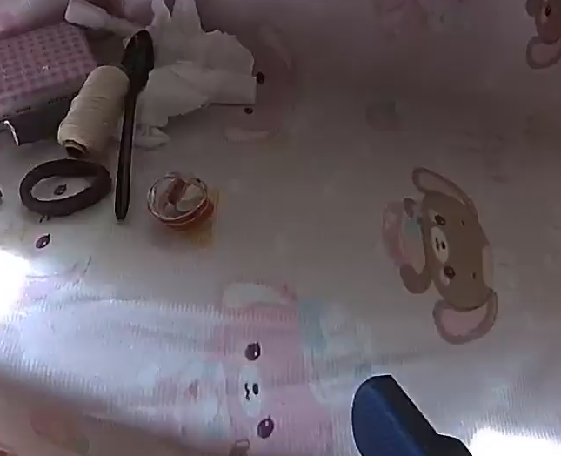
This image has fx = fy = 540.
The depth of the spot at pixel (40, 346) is 0.174 meters.
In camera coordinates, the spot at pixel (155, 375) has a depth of 0.173 meters.
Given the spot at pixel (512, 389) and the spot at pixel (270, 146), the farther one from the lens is the spot at pixel (270, 146).
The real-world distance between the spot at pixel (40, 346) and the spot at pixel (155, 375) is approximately 0.044 meters.
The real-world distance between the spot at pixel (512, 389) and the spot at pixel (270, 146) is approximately 0.161 meters.
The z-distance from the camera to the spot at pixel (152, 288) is 0.199 meters.
